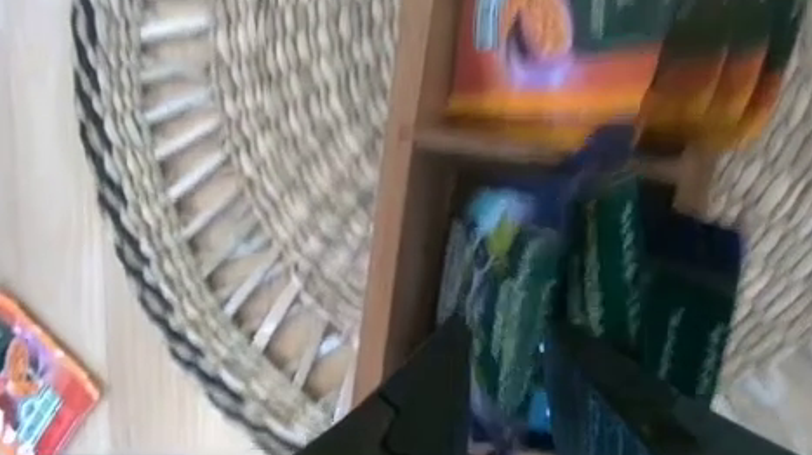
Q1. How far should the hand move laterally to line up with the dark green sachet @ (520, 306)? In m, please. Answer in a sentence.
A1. In the left-right direction, the dark green sachet @ (520, 306) is displaced from the claw by 0.005 metres right.

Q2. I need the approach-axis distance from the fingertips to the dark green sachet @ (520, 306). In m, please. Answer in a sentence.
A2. The approach depth from the fingertips to the dark green sachet @ (520, 306) is about 0.015 metres.

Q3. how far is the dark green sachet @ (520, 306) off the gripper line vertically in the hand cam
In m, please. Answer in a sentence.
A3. In the wrist camera image, the vertical offset of the dark green sachet @ (520, 306) from the gripper's pointing line is 0.004 metres up.

